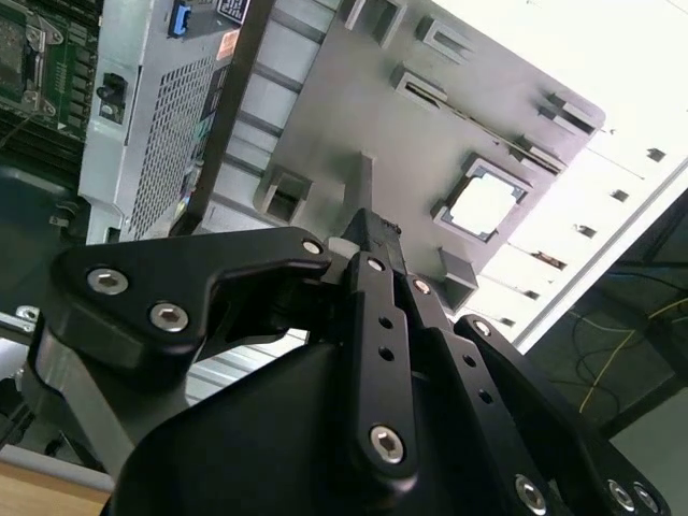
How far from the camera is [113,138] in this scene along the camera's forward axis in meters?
0.18

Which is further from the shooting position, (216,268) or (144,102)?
(144,102)

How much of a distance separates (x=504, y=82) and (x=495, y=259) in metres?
0.16

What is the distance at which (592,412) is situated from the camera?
1692 millimetres

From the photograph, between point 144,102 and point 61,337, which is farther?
point 144,102

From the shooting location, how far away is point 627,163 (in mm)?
350

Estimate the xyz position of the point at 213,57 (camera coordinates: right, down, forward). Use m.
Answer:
(-0.079, -0.121, 0.259)

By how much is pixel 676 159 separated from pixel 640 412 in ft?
5.71

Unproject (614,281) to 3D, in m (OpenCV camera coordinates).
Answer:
(0.850, 0.082, 1.318)

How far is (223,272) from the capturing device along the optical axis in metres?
0.09

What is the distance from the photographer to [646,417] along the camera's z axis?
65.23 inches

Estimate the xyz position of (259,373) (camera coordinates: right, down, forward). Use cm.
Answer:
(-1.5, 2.1, 7.6)

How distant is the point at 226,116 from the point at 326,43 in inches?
3.66

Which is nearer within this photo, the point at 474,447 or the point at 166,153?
the point at 474,447

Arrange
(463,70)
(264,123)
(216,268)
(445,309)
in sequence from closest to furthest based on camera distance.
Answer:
(216,268) < (463,70) < (264,123) < (445,309)

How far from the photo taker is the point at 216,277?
0.09 meters

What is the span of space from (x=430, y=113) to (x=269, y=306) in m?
0.27

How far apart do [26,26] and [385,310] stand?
349mm

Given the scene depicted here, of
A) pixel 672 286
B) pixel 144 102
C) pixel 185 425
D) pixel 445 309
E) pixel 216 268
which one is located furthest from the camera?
pixel 672 286

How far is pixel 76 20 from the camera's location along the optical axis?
0.29 m

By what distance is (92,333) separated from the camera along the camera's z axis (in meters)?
0.07

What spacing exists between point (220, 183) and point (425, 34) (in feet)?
0.67

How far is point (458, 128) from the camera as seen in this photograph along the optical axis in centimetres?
33.4
